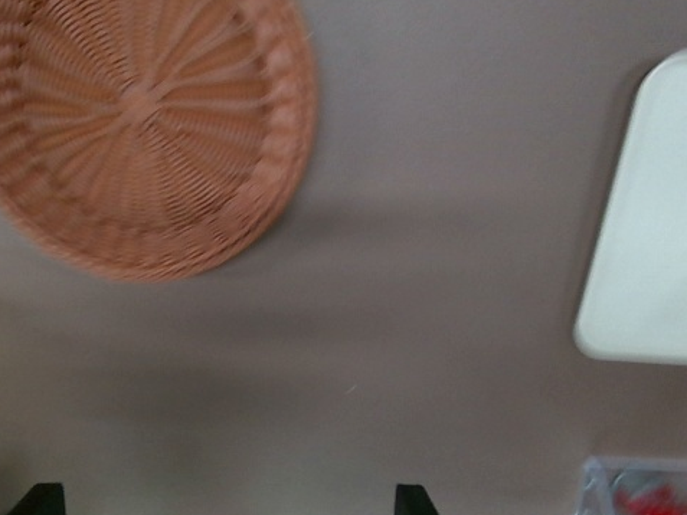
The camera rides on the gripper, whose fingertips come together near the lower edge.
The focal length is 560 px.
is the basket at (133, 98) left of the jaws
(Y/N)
Y.
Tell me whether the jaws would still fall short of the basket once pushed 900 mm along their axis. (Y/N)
N.
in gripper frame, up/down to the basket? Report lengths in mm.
183 up
